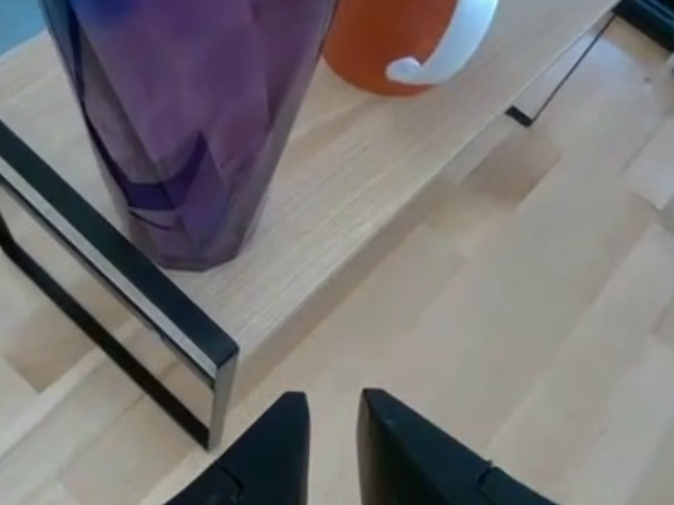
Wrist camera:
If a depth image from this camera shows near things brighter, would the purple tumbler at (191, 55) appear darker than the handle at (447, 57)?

no

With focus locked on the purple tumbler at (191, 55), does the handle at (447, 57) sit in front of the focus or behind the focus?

behind the focus

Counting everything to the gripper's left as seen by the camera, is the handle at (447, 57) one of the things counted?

no

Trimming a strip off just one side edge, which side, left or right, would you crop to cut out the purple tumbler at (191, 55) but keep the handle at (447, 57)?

left

